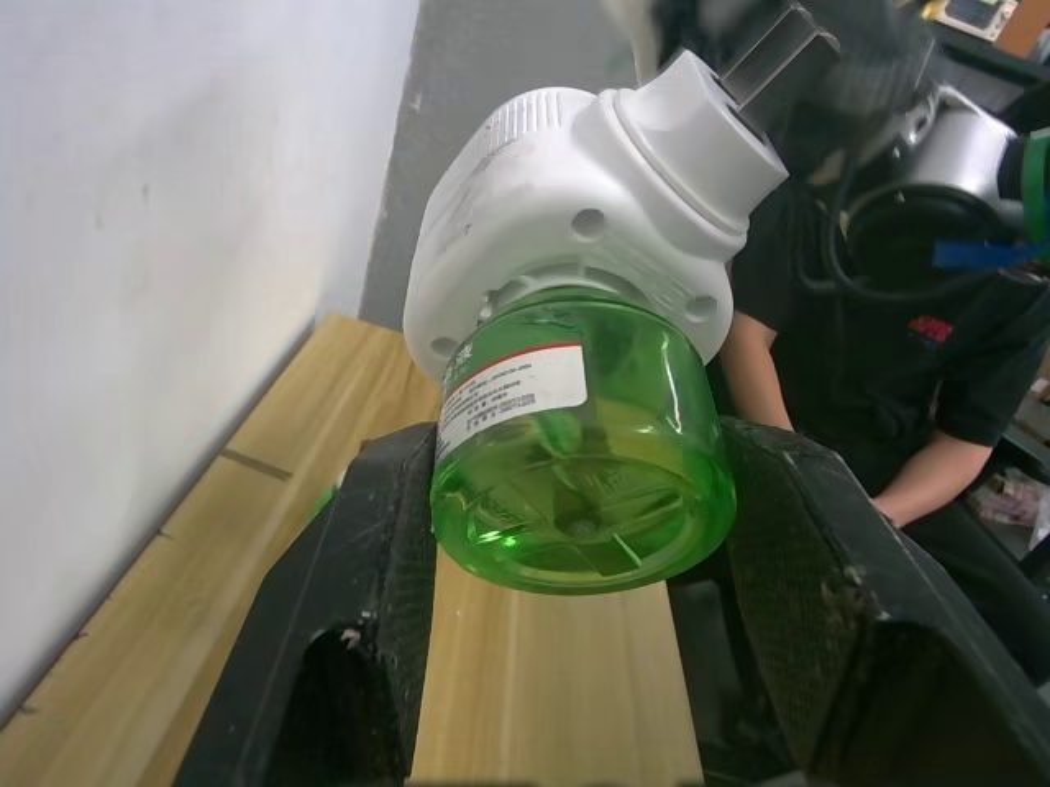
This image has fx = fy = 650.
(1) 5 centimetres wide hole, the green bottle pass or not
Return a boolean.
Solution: True
